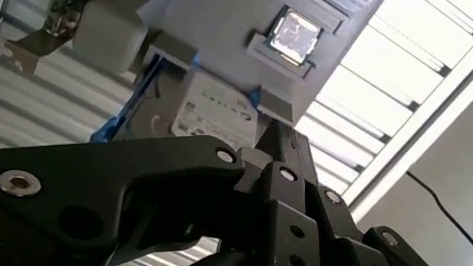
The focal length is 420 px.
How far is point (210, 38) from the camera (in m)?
0.341
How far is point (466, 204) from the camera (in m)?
1.431
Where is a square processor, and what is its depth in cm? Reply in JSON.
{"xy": [294, 35], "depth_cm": 33.3}
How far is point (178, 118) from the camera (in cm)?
27.6
